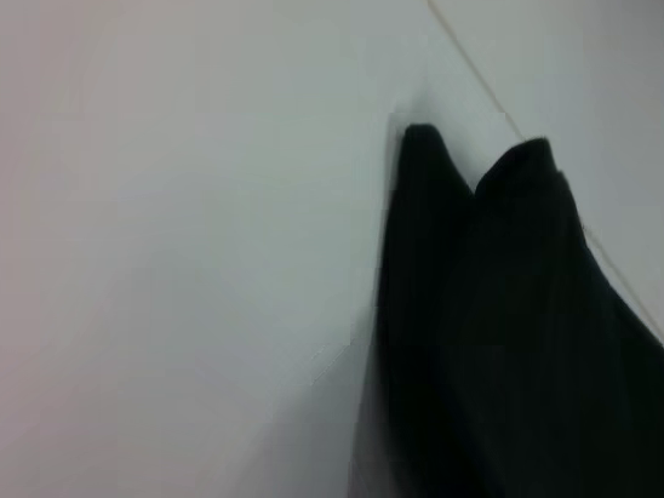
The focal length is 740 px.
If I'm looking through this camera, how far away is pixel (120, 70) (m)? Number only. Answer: 0.184
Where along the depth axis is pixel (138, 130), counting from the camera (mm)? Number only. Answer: 183
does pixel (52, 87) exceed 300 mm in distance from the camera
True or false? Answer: false
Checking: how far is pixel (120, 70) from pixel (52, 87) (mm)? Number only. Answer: 21
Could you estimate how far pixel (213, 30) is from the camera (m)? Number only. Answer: 0.216
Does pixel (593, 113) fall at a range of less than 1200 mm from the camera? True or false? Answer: true
